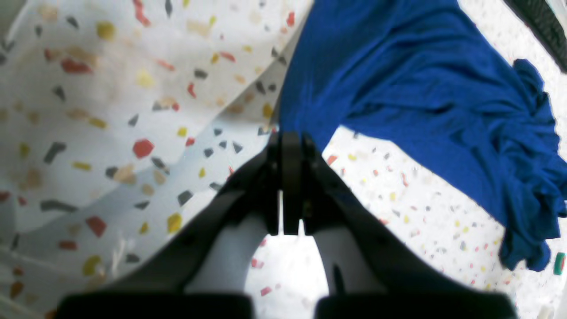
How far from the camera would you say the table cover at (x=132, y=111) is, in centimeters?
17.7 cm.

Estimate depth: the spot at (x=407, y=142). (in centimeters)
29.4 cm.

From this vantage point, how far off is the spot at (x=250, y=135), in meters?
0.215 m.

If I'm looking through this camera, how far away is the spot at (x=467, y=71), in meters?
0.334 m.

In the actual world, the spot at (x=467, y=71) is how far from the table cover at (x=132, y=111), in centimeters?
40.8 cm.

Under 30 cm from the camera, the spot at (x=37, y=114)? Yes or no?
Yes.

